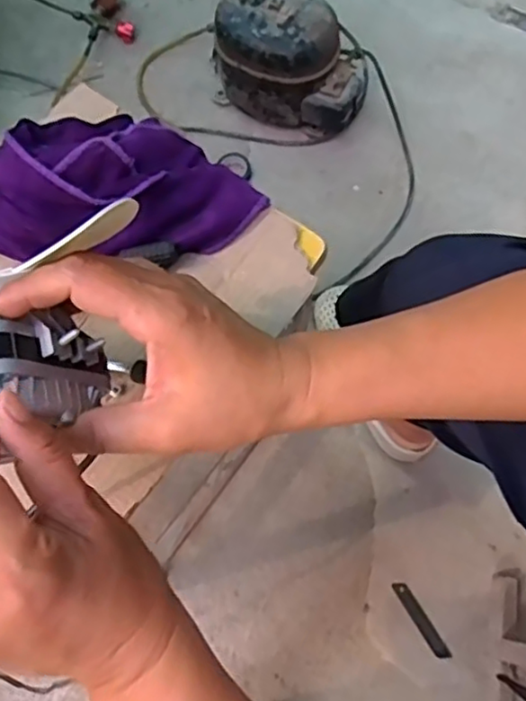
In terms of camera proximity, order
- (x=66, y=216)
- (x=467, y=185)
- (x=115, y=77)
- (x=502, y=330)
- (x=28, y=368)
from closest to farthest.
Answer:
1. (x=28, y=368)
2. (x=502, y=330)
3. (x=66, y=216)
4. (x=467, y=185)
5. (x=115, y=77)

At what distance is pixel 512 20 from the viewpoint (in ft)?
3.613

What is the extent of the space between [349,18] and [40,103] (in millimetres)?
530

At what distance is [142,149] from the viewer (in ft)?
1.522

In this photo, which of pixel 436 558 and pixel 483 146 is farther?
pixel 483 146

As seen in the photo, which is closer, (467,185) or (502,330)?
(502,330)

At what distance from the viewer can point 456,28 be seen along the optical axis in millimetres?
1082

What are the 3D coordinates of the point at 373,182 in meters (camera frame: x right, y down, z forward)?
(0.171, -0.261, 0.998)

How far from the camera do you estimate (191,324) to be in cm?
28.8

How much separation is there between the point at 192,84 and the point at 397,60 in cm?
33.8

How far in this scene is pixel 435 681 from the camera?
2.542 feet

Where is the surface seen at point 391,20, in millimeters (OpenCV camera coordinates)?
(213, -549, 1056)

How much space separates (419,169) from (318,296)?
25.8 centimetres

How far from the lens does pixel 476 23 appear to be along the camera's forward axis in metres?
1.095

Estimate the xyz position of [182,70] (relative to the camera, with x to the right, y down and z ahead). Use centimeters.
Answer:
(-13.4, -47.0, 106.9)

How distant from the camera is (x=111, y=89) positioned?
1113mm

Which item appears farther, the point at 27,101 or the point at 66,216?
the point at 27,101

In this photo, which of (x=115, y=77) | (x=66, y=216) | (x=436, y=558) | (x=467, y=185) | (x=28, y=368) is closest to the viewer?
(x=28, y=368)

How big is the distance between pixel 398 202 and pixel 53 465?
32.23 inches

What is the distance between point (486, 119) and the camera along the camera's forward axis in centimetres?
101.1

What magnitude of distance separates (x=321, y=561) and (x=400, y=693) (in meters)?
0.168

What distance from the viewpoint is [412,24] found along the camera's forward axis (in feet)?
3.493

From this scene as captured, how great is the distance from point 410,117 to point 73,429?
0.861 m
